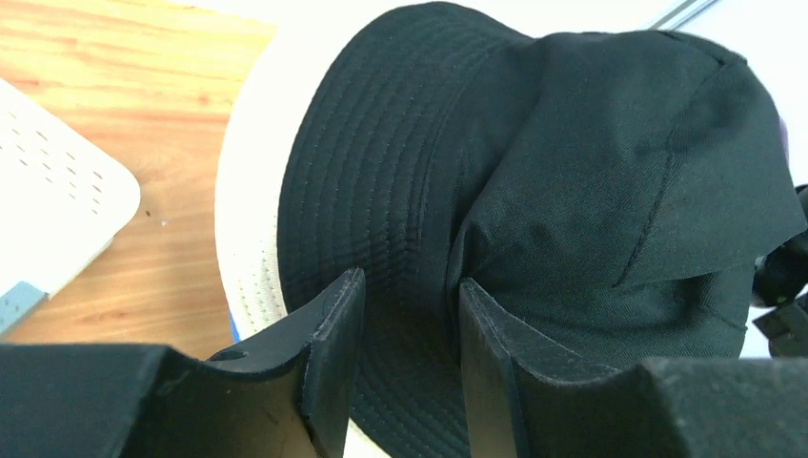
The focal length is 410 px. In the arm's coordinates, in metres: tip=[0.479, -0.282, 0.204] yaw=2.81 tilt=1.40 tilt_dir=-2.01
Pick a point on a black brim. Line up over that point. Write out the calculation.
Black brim: pixel (572, 172)
Spot straight below the gripper: (409, 284)
Offset right in the picture: about 0.026 m
Offset up in the picture: about 0.026 m
Picture right, in the arm's axes = (cos(yaw), sin(yaw)) = (cos(2.81), sin(2.81)) = (-0.946, 0.326)
Picture up, in the arm's axes = (-sin(yaw), cos(yaw)) = (-0.326, -0.946)
Move = offset right * picture right + offset up * picture up = 0.026 * (-0.946, 0.326) + 0.026 * (-0.326, -0.946) = (-0.033, -0.016) m
Target = tip + move = (0.479, -0.282) + (-0.033, -0.016) = (0.446, -0.298) m
Length of the move = sqrt((-0.033)^2 + (-0.016)^2) = 0.037 m
Lined up before the move (within 0.02 m)? 0.037 >= 0.02, so no
